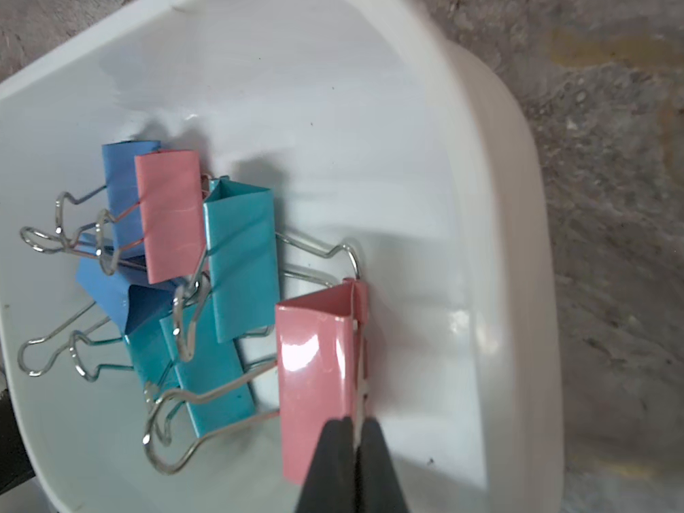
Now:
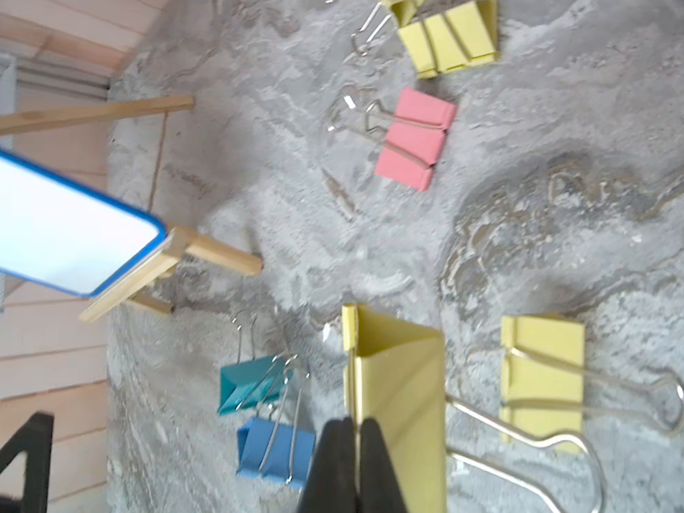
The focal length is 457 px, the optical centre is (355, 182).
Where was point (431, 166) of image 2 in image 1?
out of view
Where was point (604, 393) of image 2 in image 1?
out of view
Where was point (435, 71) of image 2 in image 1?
out of view
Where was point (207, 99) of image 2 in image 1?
out of view
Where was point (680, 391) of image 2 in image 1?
out of view
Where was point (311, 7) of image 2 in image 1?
out of view
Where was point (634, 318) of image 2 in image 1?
out of view
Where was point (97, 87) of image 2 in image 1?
out of view
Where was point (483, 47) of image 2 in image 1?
out of view
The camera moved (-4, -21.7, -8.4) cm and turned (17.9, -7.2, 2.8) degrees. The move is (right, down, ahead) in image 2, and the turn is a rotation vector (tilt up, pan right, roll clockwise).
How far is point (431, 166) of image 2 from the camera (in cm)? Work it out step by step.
Same point in image 1: out of view, so can't triangulate
Depth by eye ≈ 27.0 cm
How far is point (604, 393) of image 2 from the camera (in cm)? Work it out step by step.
Same point in image 1: out of view, so can't triangulate
Depth by eye ≈ 20.2 cm
